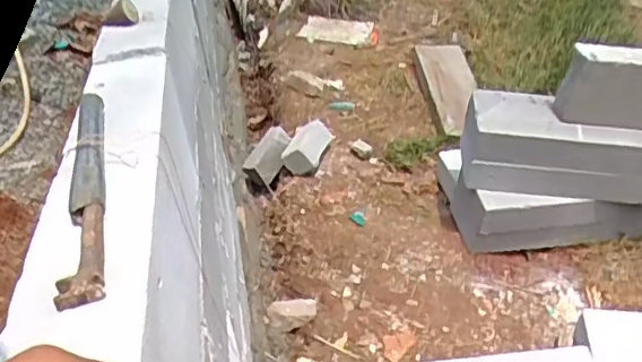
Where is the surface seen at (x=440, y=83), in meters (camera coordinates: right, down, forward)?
(0.483, -0.396, 2.612)

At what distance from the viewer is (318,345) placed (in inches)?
65.38

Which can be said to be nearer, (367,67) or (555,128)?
(555,128)

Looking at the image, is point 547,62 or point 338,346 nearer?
point 338,346

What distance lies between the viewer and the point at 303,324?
1.732 m

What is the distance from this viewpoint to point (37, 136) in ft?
6.877

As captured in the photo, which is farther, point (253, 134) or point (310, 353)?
point (253, 134)

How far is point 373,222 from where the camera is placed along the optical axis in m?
1.944

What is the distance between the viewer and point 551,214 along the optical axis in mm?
1751

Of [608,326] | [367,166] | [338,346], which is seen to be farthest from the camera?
[367,166]

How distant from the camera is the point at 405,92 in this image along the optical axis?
101.16 inches

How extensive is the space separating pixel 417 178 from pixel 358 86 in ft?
2.253

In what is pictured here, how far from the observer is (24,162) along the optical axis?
1.999 meters

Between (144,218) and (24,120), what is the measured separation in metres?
1.808

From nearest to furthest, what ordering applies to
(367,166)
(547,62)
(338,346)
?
(338,346) < (367,166) < (547,62)

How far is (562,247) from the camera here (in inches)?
72.36

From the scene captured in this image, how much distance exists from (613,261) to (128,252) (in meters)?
1.594

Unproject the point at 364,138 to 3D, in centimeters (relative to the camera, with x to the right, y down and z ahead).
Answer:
(15.8, -15.4, 233.9)

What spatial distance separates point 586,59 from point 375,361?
93.5 centimetres

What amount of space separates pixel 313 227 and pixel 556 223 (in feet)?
2.276

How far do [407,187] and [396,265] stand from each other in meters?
0.378

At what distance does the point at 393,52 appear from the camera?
113.11 inches

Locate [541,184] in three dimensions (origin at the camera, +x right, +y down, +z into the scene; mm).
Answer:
(586, 10, 1711)
